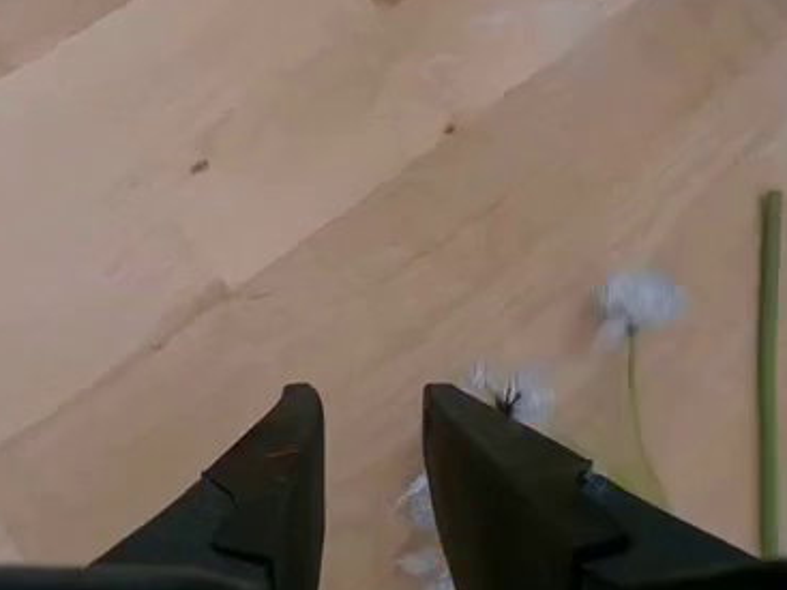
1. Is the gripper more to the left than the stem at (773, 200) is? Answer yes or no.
yes
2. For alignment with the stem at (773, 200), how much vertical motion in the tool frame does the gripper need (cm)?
0.3 centimeters up
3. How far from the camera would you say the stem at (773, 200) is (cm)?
approximately 25.8 centimeters
